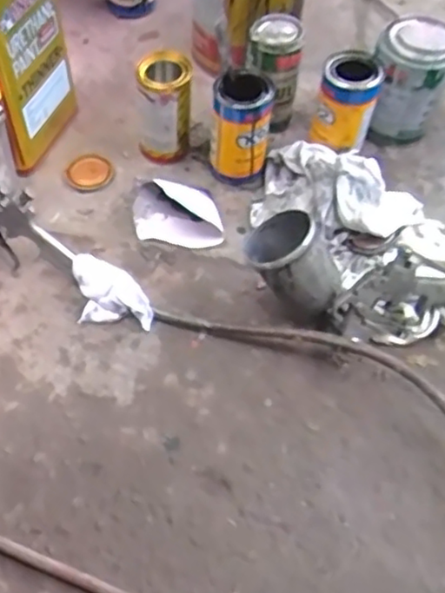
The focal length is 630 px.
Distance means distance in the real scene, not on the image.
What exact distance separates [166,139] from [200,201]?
98mm

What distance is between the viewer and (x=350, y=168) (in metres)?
0.786

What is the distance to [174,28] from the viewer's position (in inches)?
42.52

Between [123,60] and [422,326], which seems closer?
[422,326]

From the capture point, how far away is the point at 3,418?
683 mm

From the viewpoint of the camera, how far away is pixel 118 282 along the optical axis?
72.4 centimetres

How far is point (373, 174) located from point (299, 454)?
1.140ft

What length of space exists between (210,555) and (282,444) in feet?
0.456

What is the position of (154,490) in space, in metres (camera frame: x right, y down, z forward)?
(-0.071, 0.204, 0.652)

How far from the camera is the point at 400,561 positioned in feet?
2.060

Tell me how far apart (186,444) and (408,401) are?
250 millimetres

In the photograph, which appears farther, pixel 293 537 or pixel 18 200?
pixel 18 200

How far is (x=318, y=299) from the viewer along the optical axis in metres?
0.701

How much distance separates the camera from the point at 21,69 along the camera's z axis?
2.523 feet

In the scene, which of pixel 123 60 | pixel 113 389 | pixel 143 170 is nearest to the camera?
pixel 113 389

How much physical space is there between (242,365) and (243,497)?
15.1 centimetres

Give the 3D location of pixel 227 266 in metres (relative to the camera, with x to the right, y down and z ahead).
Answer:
(0.005, -0.037, 0.791)

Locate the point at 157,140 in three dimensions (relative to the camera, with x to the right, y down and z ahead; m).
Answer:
(-0.087, -0.207, 0.847)

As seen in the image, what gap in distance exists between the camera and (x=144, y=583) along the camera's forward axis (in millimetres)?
606

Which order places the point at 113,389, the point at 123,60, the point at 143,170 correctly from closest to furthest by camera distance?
the point at 113,389
the point at 143,170
the point at 123,60

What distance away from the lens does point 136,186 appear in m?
0.822

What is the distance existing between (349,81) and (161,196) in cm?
26.5

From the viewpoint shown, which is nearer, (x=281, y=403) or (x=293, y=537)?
(x=293, y=537)
